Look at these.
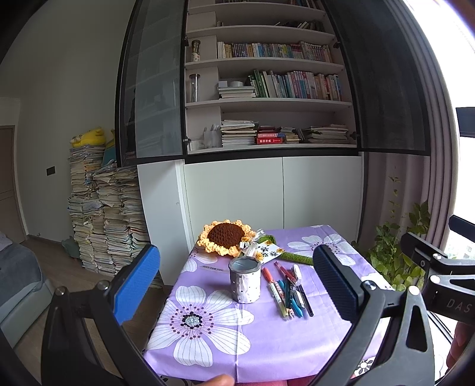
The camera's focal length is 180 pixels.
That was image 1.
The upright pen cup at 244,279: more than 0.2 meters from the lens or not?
Yes
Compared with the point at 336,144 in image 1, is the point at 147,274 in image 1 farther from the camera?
No
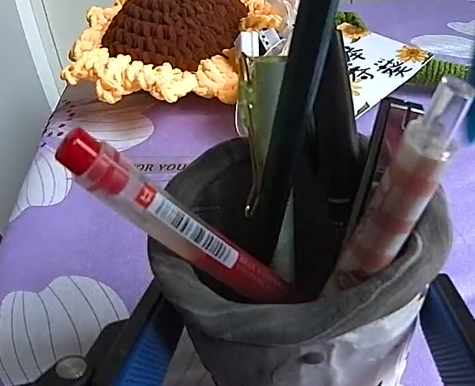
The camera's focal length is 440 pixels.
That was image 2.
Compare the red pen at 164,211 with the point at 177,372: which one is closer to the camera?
The red pen at 164,211
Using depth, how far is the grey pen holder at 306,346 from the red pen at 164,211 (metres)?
Roughly 0.038 meters
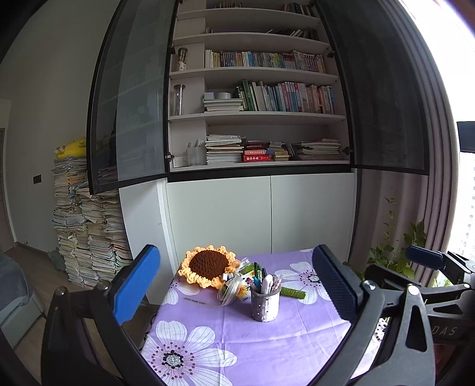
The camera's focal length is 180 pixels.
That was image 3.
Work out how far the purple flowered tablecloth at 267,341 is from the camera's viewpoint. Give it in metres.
Roughly 0.304 meters
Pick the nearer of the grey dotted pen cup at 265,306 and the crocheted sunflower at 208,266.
The grey dotted pen cup
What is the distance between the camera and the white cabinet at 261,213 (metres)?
Roughly 0.905 meters
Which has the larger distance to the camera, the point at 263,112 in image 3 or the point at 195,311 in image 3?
The point at 263,112 in image 3
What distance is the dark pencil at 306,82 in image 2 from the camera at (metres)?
Roughly 0.092 meters
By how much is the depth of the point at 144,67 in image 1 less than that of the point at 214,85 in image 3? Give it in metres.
0.499 meters
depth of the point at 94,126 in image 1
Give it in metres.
Roughly 1.142 meters
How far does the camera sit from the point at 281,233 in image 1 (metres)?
Roughly 0.736 meters
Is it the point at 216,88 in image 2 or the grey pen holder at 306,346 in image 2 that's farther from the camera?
The point at 216,88 in image 2
